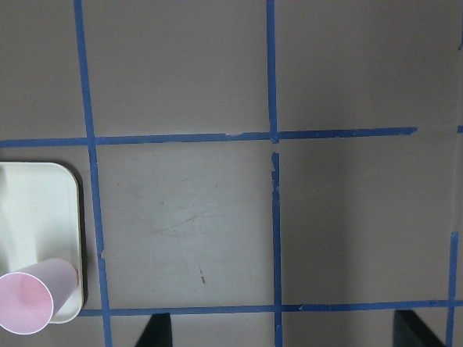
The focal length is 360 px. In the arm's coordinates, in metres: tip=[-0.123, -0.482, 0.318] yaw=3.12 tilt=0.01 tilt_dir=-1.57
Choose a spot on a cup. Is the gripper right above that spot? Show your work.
Cup: at (35, 291)
Where the gripper would land: (263, 207)
Gap right in the image ~ -0.304 m
Gap up in the image ~ -0.104 m
Image right, in the arm's axes = (cos(yaw), sin(yaw)) = (cos(3.12), sin(3.12)) = (-1.000, 0.022)
Image up, in the arm's axes = (-sin(yaw), cos(yaw)) = (-0.022, -1.000)
Move = gap right * image right + gap up * image up = -0.304 * (-1.000, 0.022) + (-0.104) * (-0.022, -1.000) = (0.306, 0.097) m
Goal = tip + move = (-0.123, -0.482) + (0.306, 0.097) = (0.183, -0.385) m
Length of the move = sqrt(0.306**2 + 0.097**2) = 0.321 m
Lined up (within 0.02 m)? 0.321 >= 0.02, so no
